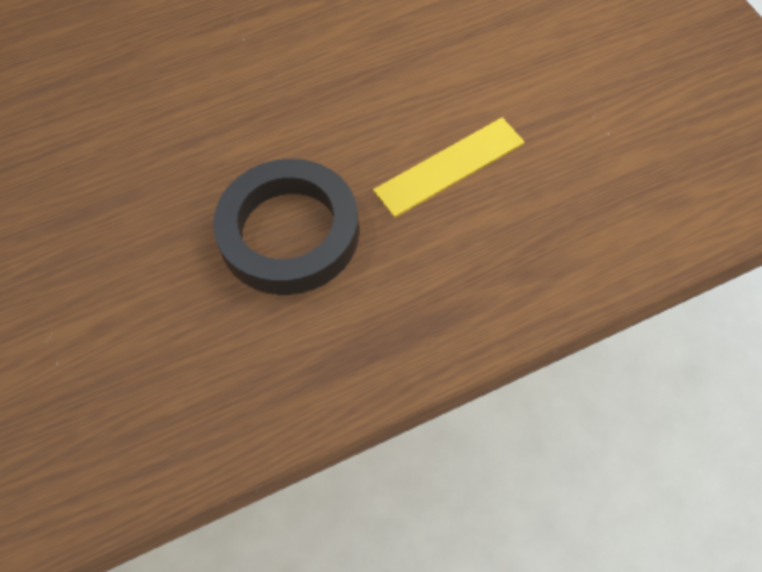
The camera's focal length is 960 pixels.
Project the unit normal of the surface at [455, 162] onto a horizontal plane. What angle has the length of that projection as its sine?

0 degrees

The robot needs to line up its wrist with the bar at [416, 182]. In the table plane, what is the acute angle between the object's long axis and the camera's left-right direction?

33 degrees

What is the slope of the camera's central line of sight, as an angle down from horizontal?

61 degrees

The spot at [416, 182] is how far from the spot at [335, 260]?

107 mm

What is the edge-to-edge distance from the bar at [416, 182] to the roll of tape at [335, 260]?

21 mm

